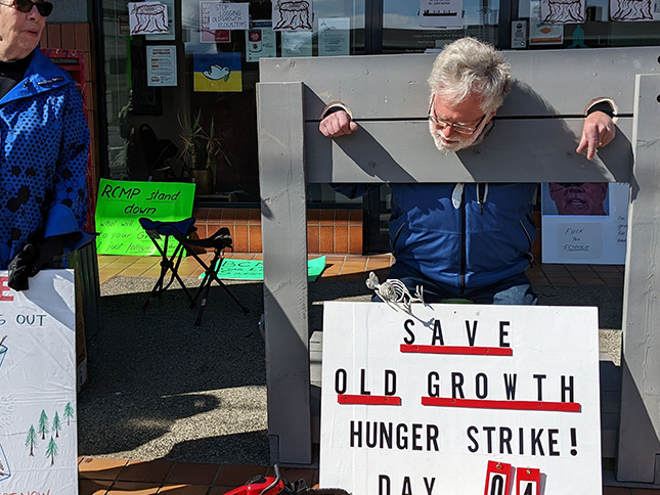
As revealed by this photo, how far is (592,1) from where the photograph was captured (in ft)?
21.1

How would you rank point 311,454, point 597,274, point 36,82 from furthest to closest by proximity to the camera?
point 597,274 > point 311,454 > point 36,82

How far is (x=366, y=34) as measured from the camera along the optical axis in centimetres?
653

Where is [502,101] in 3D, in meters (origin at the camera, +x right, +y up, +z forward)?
(0.59, 0.50, 2.72)

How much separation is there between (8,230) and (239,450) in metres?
1.31

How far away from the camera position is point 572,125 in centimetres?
277

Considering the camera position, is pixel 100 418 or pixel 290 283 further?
pixel 100 418

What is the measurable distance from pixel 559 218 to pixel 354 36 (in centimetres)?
225

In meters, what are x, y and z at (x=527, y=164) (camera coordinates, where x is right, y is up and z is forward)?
(0.69, 0.29, 2.79)

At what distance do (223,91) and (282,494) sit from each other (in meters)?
4.75

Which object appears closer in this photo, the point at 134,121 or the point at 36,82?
the point at 36,82

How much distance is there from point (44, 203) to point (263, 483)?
48.7 inches

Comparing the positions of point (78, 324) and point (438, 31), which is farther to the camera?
point (438, 31)

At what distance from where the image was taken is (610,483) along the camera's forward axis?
2946 millimetres

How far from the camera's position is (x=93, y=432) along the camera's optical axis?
341 cm

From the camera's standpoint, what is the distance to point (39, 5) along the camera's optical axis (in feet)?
8.37

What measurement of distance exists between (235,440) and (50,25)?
4.71 m

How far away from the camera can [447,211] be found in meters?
3.01

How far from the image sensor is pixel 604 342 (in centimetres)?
456

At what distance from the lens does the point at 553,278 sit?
19.4ft

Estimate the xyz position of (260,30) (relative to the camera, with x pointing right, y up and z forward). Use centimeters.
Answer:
(-60, 187, 673)

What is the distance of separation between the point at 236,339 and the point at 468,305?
2.15 meters

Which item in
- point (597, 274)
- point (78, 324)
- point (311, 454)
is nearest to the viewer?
point (311, 454)
